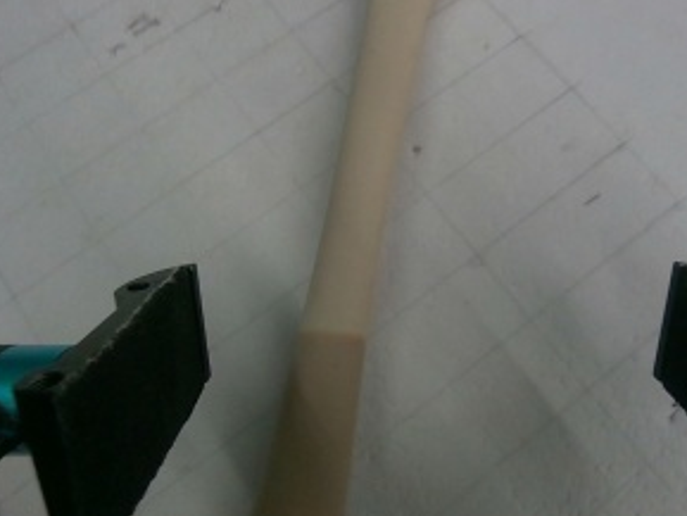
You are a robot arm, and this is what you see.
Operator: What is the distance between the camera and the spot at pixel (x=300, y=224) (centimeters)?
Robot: 12.6 cm
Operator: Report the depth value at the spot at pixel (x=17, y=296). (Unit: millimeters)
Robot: 128 mm
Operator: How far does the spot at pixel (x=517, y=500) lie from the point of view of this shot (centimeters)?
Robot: 10.6 cm
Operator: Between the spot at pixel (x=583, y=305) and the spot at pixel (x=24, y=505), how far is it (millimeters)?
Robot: 121 mm
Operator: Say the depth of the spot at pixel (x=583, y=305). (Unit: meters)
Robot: 0.115 m
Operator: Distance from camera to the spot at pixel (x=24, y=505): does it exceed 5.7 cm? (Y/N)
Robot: Y
